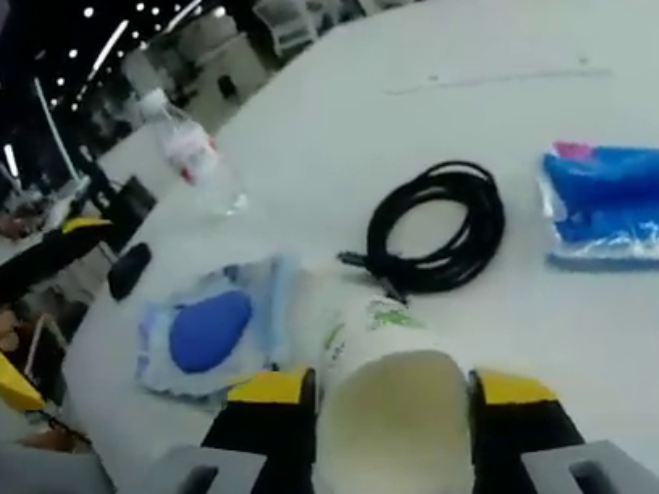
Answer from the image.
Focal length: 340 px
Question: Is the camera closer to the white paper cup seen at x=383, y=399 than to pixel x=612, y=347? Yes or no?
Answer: Yes.

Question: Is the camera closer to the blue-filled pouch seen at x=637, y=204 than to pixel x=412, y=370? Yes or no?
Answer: No.

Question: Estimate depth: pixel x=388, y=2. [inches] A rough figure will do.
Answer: 82 inches.

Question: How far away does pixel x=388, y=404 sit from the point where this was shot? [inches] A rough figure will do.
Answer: 4 inches.

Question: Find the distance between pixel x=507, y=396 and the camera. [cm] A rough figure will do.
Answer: 8 centimetres.

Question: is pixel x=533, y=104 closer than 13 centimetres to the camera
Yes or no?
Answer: No.

